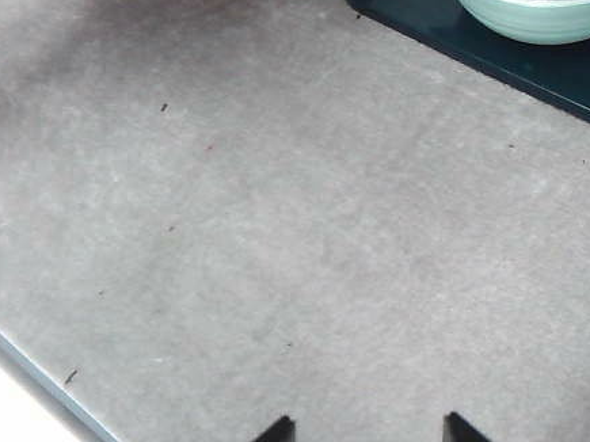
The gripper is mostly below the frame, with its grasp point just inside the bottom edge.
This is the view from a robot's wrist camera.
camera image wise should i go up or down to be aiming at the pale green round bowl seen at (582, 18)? up
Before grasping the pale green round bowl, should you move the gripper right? yes
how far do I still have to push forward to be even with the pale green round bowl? 0.170 meters
